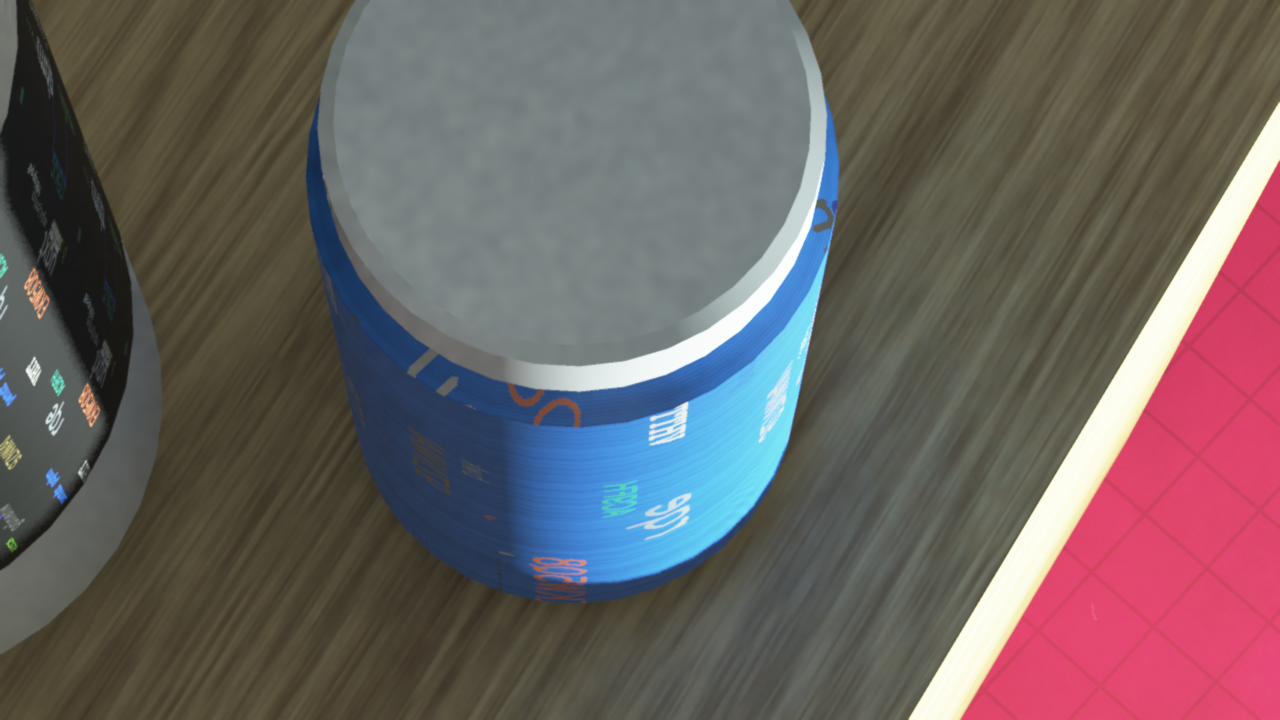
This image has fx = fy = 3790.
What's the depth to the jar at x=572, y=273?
451 mm, roughly.
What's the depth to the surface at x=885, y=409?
578 mm, roughly.
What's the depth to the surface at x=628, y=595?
563 mm, roughly.
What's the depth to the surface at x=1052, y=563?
1125 mm, roughly.
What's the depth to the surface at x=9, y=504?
508 mm, roughly.
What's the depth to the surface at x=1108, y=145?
591 mm, roughly.
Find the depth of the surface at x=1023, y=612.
Close to 1126 mm.
